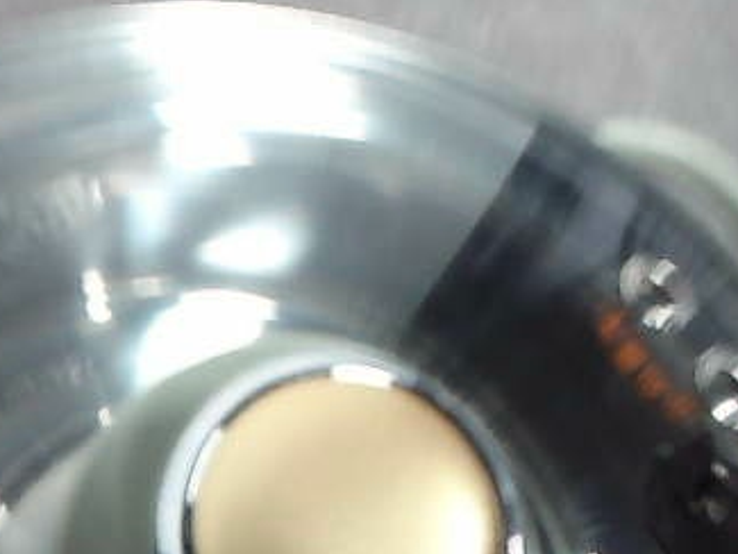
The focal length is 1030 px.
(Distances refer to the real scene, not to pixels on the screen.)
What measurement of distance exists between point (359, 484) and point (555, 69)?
0.326 meters

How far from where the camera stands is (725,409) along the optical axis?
22.7 centimetres

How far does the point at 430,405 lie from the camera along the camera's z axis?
5.56 inches

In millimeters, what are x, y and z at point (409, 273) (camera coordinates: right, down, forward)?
(10, -1, 252)

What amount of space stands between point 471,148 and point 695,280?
0.057 m

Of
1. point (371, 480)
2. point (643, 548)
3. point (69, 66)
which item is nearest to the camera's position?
point (371, 480)

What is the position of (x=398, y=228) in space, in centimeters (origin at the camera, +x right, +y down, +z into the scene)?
(0.7, -1.2, 24.6)

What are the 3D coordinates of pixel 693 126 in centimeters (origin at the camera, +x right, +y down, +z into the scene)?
(13.4, -6.3, 43.6)

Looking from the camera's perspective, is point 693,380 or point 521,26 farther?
point 521,26

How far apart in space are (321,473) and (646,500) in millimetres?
132

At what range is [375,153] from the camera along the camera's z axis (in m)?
0.236

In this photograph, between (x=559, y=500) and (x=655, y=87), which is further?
(x=655, y=87)

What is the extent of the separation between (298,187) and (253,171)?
0.037 ft

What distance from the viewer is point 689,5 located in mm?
466

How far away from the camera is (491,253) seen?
0.798ft

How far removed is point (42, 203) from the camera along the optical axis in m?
0.223

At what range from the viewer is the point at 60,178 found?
223 mm

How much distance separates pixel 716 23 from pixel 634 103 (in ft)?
0.227

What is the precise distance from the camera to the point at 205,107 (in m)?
0.227

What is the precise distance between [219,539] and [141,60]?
0.425ft

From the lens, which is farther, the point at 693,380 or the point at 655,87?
the point at 655,87

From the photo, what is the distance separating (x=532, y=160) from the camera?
0.236 meters

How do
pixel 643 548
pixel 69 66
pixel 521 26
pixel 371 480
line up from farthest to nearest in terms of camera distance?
pixel 521 26 > pixel 643 548 > pixel 69 66 > pixel 371 480
